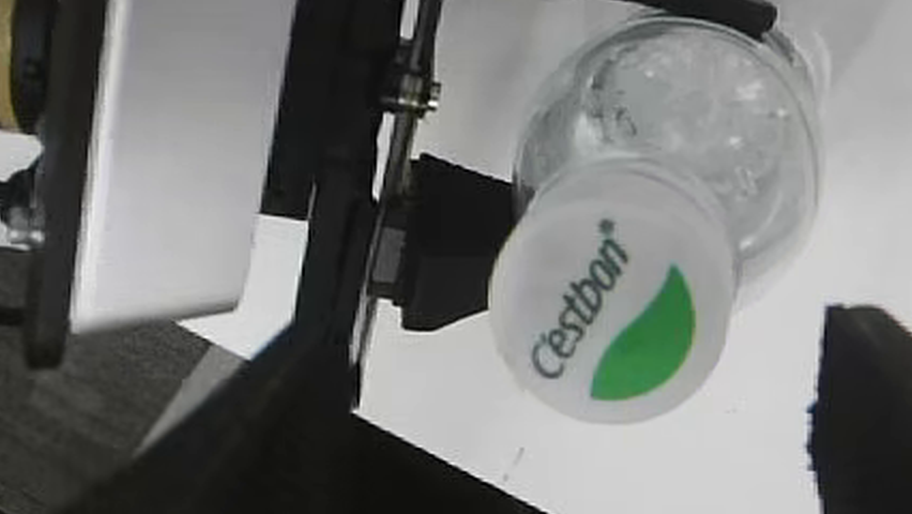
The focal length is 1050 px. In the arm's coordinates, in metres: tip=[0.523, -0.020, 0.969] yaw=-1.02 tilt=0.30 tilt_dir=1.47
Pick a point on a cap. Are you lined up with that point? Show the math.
Cap: at (613, 292)
Spot straight below the gripper: (614, 336)
Offset right in the picture ≈ 0.000 m
Offset up in the picture ≈ 0.005 m
Picture right, in the arm's axes = (cos(yaw), sin(yaw)) = (cos(-1.02), sin(-1.02)) = (0.523, -0.852)
Picture up, in the arm's axes = (-sin(yaw), cos(yaw)) = (0.852, 0.523)
Move = offset right × picture right + offset up × picture up = 0.000 × (0.523, -0.852) + 0.005 × (0.852, 0.523) = (0.004, 0.003) m
Target = tip + move = (0.523, -0.020) + (0.004, 0.003) = (0.527, -0.017) m
Distance to move = √(0.004² + 0.003²) = 0.005 m
Lined up (within 0.02 m)? 0.005 < 0.02, so yes
